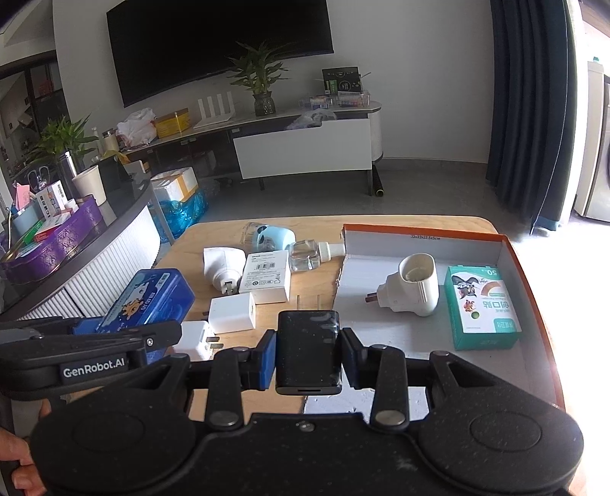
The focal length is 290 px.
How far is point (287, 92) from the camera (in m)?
1.32
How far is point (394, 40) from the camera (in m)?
1.05
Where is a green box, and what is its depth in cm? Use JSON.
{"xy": [482, 305], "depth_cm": 24.5}
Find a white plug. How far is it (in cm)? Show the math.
Pixel: (221, 265)
Edges: (203, 270), (243, 270)
Size in the image = 243 - 203 = 40 px
True size: about 5.1 cm
Depth = focal length * true size / size in the image = 290 * 5.1 / 40 = 37.0 cm
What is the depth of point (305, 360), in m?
0.12
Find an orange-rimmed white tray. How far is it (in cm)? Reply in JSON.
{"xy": [510, 248], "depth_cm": 28.5}
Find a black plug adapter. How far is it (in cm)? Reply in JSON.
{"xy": [308, 351], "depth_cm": 12.0}
